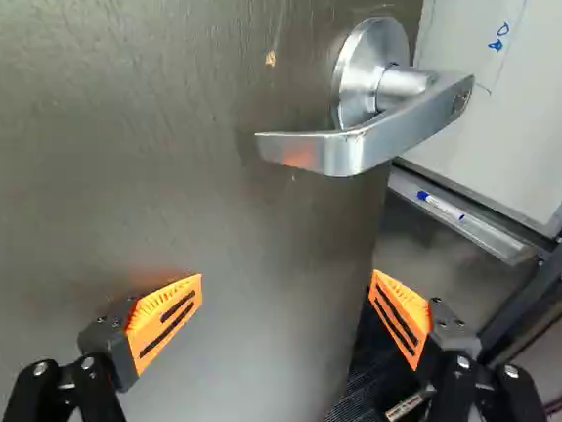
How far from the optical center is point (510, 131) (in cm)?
43.6

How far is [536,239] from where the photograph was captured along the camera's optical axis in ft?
1.47

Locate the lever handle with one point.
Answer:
(346, 155)

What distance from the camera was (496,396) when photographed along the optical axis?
0.311ft

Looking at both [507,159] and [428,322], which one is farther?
[507,159]

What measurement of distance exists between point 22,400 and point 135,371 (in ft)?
0.14

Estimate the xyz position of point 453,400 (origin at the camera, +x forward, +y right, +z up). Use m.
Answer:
(0.084, 0.066, -0.073)

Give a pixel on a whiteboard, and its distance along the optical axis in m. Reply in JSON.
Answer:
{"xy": [518, 87], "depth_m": 0.404}

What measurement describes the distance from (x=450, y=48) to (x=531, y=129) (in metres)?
0.22

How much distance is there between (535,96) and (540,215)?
21.4 centimetres

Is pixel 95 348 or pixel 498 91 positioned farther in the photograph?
pixel 498 91

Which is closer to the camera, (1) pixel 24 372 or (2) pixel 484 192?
(1) pixel 24 372

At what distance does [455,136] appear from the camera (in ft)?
1.74

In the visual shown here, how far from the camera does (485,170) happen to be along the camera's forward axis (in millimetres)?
495

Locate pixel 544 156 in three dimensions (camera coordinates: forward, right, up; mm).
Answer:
(399, 456, 95)

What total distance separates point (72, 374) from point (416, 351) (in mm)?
164

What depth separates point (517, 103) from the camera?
1.351 feet

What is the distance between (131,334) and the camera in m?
0.11

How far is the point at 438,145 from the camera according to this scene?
22.63 inches
